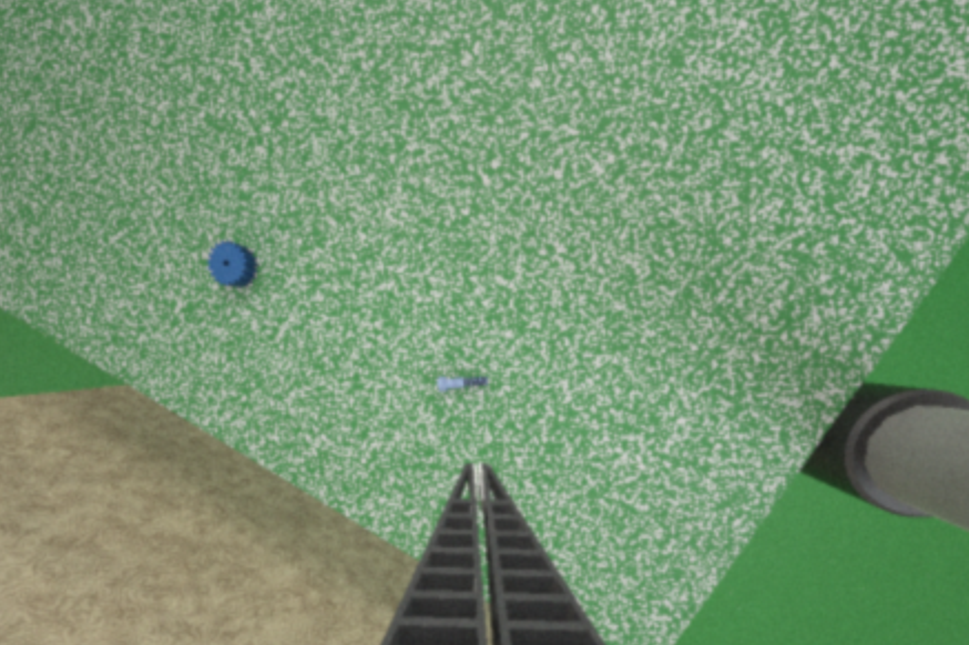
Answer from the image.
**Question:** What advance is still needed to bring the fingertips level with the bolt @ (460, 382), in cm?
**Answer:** 17.9

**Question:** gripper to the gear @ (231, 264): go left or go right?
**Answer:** left

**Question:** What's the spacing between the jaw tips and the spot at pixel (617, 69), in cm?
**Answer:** 32.5

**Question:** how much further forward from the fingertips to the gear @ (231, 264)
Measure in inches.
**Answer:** 9.2

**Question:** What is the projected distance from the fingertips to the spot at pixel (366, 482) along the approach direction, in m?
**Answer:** 0.170

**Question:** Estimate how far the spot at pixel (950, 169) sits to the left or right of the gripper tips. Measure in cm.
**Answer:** right: 32.3

